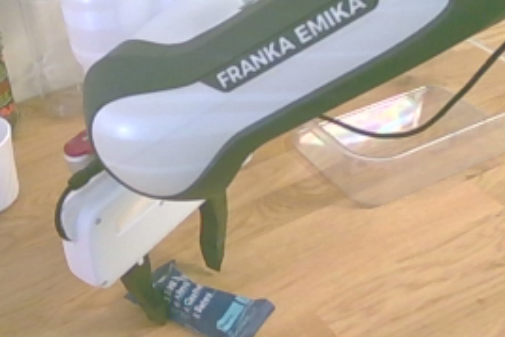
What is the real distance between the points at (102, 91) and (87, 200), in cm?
15.6
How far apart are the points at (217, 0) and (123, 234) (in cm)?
21.0
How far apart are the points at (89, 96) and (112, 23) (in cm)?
8.2
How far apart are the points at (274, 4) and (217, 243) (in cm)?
38.3
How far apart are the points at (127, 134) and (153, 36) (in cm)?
5.7
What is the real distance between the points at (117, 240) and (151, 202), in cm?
4.1
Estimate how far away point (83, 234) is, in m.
0.532
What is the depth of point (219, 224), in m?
0.671
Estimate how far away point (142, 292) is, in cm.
61.5
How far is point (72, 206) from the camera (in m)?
0.528
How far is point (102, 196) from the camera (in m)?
0.533
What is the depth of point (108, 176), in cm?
54.7
